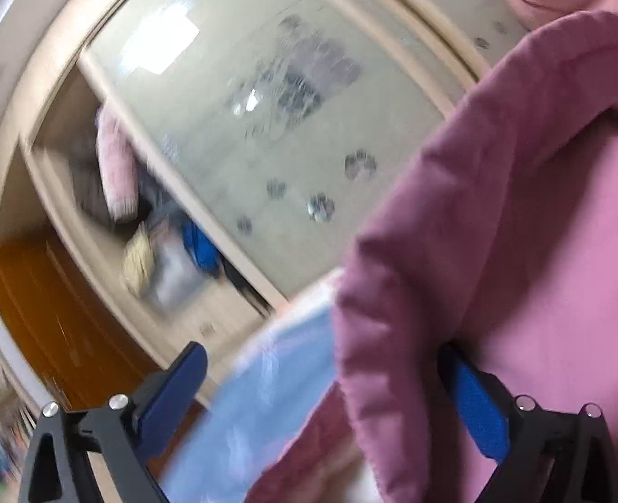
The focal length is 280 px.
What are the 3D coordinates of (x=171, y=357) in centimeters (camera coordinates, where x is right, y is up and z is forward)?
(-58.3, -43.6, 101.9)

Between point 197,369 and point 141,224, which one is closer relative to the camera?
point 197,369

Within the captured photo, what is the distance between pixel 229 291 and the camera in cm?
96.1

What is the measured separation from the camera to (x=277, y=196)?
810 mm

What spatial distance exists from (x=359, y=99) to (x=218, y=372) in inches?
44.84

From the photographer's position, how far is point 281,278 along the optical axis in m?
0.872

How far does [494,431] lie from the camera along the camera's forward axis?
2.19 inches

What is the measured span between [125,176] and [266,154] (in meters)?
0.562

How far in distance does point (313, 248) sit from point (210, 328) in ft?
1.736

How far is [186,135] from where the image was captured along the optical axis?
779 millimetres

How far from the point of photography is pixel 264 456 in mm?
269

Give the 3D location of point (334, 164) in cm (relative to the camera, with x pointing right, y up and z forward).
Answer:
(7.1, 25.0, 77.6)

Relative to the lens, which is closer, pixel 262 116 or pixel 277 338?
pixel 277 338

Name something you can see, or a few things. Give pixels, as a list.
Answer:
- brown door (46, 301)
- large pink garment (540, 254)

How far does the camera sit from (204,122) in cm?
76.7

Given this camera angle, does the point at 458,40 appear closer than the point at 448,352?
No

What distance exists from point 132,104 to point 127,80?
0.114m

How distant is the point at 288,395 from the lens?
36.5 cm
